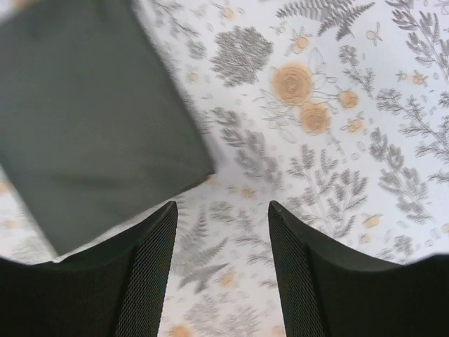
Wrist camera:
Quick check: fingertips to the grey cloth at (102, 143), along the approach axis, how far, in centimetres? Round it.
13 cm along the approach axis.
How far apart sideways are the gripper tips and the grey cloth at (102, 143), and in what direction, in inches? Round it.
Estimate: 5 in to the left.
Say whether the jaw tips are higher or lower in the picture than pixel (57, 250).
In the picture, the jaw tips appear higher than pixel (57, 250).
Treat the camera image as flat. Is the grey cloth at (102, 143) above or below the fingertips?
The grey cloth at (102, 143) appears above the fingertips in the camera image.
